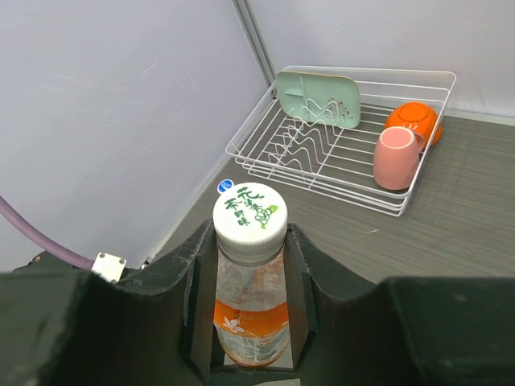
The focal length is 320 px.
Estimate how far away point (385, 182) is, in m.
0.605
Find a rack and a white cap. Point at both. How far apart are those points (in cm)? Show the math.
Rack: pixel (317, 157), depth ≈ 74.2 cm
White cap: pixel (249, 211), depth ≈ 12.8 cm
Offset in the image plane ≈ 16.8 cm
Depth offset = 74.2 − 12.8 = 61.4 cm
Distance = √(offset in the image plane² + depth offset²) = √(16.8² + 61.4²) = 63.7 cm
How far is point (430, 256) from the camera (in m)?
0.542
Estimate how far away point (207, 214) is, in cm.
78.3
